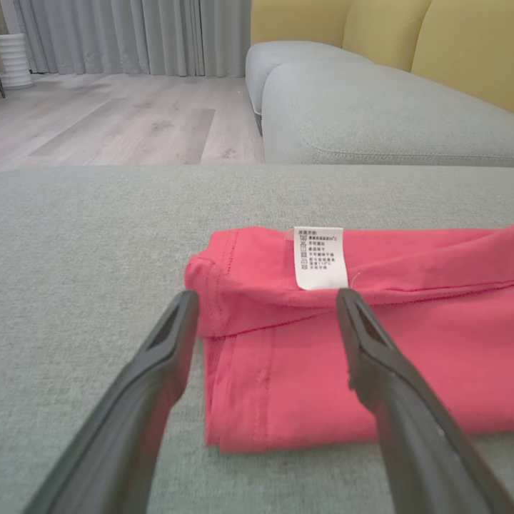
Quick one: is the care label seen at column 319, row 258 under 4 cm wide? yep
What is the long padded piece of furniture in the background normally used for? Sitting or lounging on
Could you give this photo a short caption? A gripper reaches toward folded pinkish-red fabric on a grey-green upholstered surface.
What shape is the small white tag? It is roughly rectangular.
